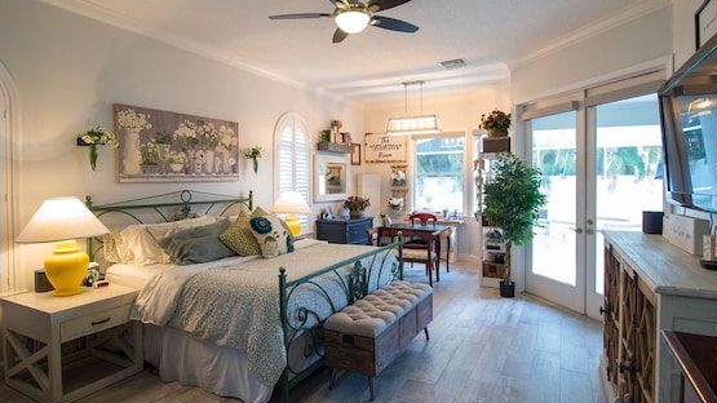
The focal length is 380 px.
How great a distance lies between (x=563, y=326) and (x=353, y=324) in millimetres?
2463

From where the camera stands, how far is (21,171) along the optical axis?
2.92 meters

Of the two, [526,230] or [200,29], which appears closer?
[200,29]

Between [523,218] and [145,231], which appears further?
[523,218]

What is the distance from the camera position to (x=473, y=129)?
21.8 ft

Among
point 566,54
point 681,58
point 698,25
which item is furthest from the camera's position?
point 566,54

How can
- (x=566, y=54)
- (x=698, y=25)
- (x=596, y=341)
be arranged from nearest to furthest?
(x=698, y=25) < (x=596, y=341) < (x=566, y=54)

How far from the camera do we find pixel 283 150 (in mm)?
5537

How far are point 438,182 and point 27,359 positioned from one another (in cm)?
607

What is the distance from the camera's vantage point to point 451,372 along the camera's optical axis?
2.96 m

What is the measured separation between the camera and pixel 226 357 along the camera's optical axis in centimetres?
267

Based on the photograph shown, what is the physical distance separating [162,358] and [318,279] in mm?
1351

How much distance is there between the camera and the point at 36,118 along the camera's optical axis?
300cm

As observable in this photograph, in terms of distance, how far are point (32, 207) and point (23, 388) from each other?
4.29ft

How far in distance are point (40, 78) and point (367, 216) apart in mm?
5211

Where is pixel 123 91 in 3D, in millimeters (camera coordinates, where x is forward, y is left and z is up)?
(3555, 2182, 1027)

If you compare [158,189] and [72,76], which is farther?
[158,189]

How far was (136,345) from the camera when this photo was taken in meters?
3.04

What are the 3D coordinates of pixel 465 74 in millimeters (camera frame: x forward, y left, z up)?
(5464, -1544, 1833)

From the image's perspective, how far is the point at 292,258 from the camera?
3499mm

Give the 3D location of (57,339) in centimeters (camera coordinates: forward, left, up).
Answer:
(252, 196, -90)

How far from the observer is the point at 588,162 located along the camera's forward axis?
4.01 m

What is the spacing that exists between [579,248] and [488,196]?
1.12m
